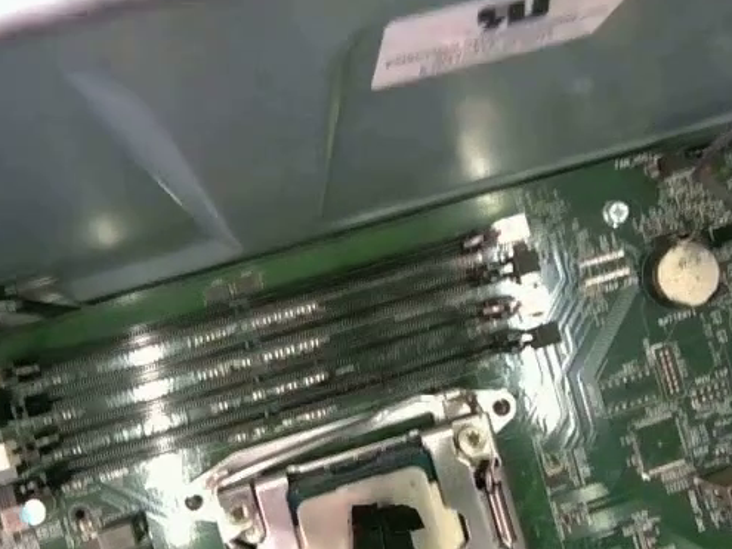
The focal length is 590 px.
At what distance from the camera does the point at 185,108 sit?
67 millimetres

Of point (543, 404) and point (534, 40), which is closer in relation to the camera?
point (534, 40)

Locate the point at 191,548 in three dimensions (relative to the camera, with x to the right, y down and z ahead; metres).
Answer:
(-0.050, 0.079, 0.162)

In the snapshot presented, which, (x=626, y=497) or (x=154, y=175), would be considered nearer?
(x=154, y=175)

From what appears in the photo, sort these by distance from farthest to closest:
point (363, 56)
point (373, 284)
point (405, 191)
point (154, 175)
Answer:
point (373, 284) > point (405, 191) > point (154, 175) > point (363, 56)

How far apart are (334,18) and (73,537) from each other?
0.163m

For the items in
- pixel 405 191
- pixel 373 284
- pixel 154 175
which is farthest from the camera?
pixel 373 284

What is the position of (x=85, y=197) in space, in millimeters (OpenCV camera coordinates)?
(-44, -12, 91)

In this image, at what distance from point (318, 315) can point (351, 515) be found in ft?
0.188

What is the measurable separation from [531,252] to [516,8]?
0.349 ft

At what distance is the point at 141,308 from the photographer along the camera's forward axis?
16.6 cm

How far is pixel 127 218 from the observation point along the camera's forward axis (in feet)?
0.362

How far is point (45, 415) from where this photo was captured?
0.513 ft

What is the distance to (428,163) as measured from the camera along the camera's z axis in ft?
0.404

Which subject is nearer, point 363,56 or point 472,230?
point 363,56

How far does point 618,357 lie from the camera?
0.181 metres

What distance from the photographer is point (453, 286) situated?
0.175 meters

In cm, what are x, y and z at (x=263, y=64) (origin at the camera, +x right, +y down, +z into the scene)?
(-1.1, -2.2, 6.2)

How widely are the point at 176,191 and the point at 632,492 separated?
16.0cm

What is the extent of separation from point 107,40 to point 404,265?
12.9cm

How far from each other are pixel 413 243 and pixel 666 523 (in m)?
0.116

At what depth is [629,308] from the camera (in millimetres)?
183

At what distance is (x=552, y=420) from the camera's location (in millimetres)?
177
